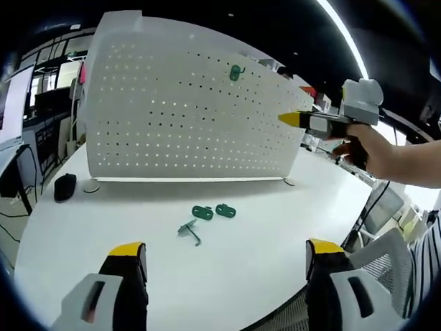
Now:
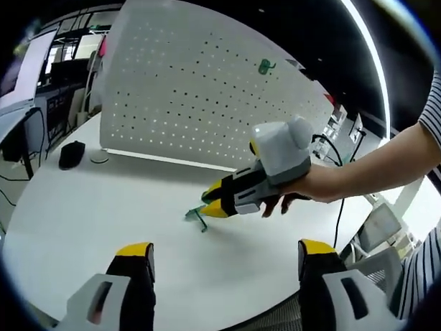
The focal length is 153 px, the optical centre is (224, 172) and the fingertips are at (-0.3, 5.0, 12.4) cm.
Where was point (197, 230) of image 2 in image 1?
[191, 244]
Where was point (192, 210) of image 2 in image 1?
[184, 226]
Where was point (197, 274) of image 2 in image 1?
[195, 285]
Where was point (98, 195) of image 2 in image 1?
[93, 223]
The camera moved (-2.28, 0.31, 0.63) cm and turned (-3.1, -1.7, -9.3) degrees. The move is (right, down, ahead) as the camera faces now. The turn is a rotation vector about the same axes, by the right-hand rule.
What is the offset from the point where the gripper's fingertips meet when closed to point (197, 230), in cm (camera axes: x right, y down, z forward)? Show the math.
Match in image 1: (191, 244)
Lens distortion: too large to triangulate
Depth by eye ~ 24.0 cm
Right of the camera ~ -4.6 cm
Down from the camera ~ 9.7 cm
From the fingertips = (right, down, depth) - fingertips = (-4.6, 9.7, 24.0) - (-0.3, 5.0, 12.4) = (-4.3, 4.7, 11.6) cm
Is that point where the fingertips would close? no
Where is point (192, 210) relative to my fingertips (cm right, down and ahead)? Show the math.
Match in image 1: (184, 226)
Lens distortion: too large to triangulate
Depth by eye ~ 25.7 cm
Right of the camera ~ -5.6 cm
Down from the camera ~ 6.7 cm
From the fingertips = (right, down, depth) - fingertips = (-5.6, 6.7, 25.7) - (-0.3, 5.0, 12.4) = (-5.3, 1.7, 13.3) cm
Is that point where the fingertips would close? no
